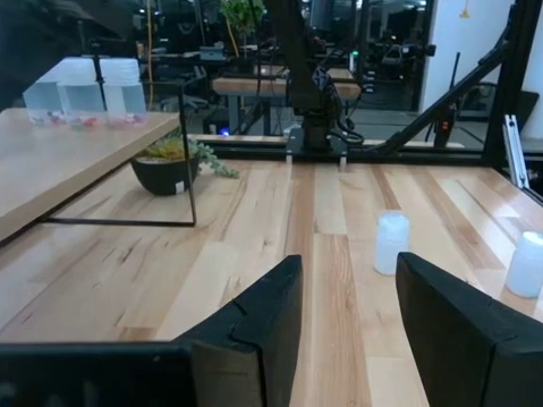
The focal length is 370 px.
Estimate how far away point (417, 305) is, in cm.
8.8
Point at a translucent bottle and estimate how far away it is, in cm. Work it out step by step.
Position in the image: (78, 87)
Edge pixels: (61, 97), (100, 89)
Span in the image = √((100 − 61)² + (97 − 89)²) = 40 px
Actual span ≈ 4.1 cm
Distance = focal length × actual span / span in the image = 370 × 4.1 / 40 = 37.9 cm
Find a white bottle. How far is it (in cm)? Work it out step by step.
Position in the image: (124, 94)
Edge pixels: (104, 94), (142, 89)
Span in the image = √((142 − 104)² + (94 − 89)²) = 38 px
Actual span ≈ 3.7 cm
Distance = focal length × actual span / span in the image = 370 × 3.7 / 38 = 36.0 cm
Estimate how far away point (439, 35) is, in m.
3.678
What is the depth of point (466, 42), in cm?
368.7
